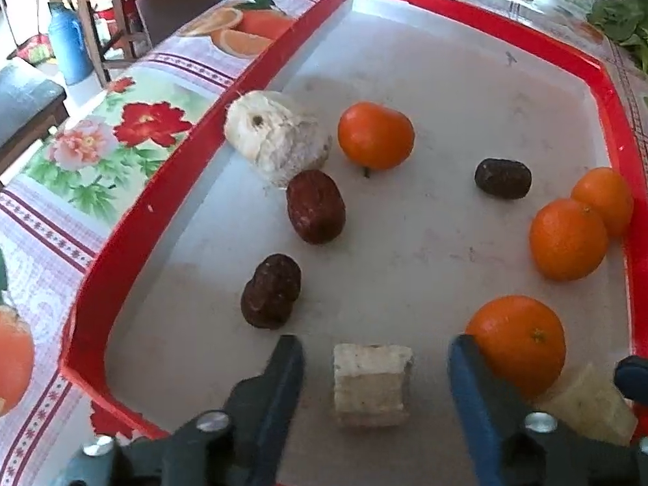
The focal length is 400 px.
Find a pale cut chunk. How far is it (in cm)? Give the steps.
Position in the image: (372, 384)
Edges: (333, 384), (408, 387)
Apparent size = sqrt((408 - 333)^2 + (387 - 384)^2) = 75 px
Real size: about 2.1 cm
Depth = focal length * real size / apparent size = 400 * 2.1 / 75 = 11.2 cm
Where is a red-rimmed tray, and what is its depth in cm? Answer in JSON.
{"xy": [166, 178], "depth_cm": 13.4}
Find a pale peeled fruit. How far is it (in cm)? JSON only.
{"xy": [277, 139], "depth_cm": 14.5}
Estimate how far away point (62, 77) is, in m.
1.23
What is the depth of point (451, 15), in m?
0.26
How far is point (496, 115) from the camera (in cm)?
22.3
